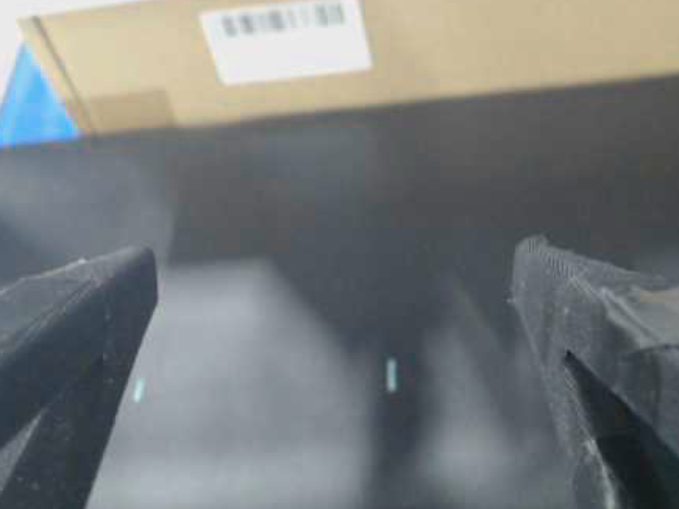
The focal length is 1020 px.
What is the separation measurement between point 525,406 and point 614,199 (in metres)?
0.102

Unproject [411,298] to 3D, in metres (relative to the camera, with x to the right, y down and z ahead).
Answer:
(0.028, 0.017, 0.394)

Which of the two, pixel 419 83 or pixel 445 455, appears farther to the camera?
pixel 419 83

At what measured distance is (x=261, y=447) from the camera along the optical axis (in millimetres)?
365

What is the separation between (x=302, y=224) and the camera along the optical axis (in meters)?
0.430

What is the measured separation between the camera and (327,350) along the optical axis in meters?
0.386

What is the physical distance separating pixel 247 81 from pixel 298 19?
4.5 centimetres

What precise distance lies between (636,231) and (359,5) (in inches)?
5.71

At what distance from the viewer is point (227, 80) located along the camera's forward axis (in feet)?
1.515

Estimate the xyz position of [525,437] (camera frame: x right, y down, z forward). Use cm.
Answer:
(6.3, 6.3, 34.9)

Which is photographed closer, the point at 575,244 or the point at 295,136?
the point at 575,244

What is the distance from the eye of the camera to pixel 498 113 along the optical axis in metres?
0.450

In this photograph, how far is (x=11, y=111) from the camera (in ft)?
1.969

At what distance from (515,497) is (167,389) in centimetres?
13.7

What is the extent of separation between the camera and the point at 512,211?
0.413 metres

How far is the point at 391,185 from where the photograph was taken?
43.4 cm

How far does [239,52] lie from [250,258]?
0.310 feet

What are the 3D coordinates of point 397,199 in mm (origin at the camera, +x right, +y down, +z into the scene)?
(24, -23, 429)

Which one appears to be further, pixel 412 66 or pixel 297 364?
pixel 412 66

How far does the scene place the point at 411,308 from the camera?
39.1 cm

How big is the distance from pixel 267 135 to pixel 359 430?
164mm
